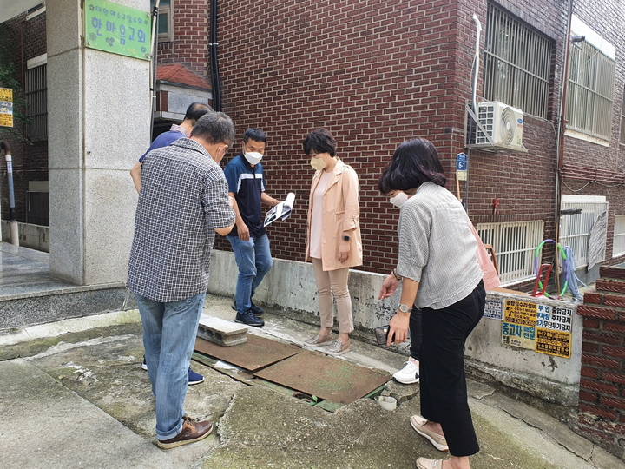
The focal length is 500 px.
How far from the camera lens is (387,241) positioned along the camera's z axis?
249 inches

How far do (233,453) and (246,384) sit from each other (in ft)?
3.30

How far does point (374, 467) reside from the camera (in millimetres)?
2928

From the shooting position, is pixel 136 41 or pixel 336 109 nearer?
pixel 136 41

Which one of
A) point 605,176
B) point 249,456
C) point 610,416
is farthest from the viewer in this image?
point 605,176

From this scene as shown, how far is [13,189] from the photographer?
398 inches

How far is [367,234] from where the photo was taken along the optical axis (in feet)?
21.4

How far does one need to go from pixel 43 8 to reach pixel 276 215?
857 cm

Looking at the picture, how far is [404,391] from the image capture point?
12.9ft

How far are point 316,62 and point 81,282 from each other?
4.29m

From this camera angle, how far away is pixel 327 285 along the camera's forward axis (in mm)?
4867

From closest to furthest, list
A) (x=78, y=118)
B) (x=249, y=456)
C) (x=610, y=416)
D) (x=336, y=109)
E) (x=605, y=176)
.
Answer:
(x=249, y=456), (x=610, y=416), (x=78, y=118), (x=336, y=109), (x=605, y=176)

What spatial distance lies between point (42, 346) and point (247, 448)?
102 inches

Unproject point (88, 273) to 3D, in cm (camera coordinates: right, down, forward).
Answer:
(-237, 41, 525)

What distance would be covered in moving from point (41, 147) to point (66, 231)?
6.40m

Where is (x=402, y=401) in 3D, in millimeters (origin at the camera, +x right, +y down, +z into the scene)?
(693, 1290, 3840)

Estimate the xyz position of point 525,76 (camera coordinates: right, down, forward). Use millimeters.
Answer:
(3420, -2528, 7984)

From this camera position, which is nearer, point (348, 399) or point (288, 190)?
point (348, 399)

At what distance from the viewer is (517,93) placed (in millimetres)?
7793

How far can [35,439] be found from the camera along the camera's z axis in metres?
2.87

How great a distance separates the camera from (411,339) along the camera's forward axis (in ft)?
13.3

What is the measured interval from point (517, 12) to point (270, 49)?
3.74 meters

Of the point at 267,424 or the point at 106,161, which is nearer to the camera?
the point at 267,424
